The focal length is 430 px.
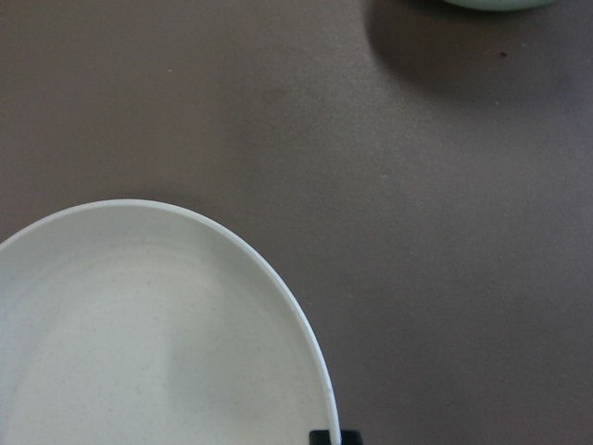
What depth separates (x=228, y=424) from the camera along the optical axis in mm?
181

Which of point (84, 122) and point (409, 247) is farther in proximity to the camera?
point (84, 122)

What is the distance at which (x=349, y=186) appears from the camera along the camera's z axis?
0.200m

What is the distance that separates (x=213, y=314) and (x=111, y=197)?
0.087m

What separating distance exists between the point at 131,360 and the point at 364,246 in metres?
0.118

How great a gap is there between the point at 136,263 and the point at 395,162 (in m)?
0.129

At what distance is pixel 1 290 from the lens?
0.648 feet

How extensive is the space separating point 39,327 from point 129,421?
0.206 ft

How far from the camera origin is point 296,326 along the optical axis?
0.179 metres

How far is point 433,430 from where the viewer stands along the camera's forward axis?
0.553 ft

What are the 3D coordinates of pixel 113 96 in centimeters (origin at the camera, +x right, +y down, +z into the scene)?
(-10.2, -6.9, 23.8)

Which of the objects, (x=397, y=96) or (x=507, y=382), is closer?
(x=507, y=382)

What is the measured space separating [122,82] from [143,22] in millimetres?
39

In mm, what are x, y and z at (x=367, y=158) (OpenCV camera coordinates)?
(33, -30, 202)

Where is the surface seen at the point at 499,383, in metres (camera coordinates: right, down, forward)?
(0.079, 0.064, 0.168)

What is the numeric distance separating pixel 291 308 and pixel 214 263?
1.59 inches

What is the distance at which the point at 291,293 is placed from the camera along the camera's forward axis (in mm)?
193

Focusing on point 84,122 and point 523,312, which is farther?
point 84,122

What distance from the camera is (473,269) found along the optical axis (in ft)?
0.592

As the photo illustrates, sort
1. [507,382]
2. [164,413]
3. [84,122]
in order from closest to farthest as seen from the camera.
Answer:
[507,382] → [164,413] → [84,122]

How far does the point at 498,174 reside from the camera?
18.8 cm

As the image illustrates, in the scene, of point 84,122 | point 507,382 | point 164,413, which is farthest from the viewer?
point 84,122

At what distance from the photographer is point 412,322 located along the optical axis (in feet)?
0.590
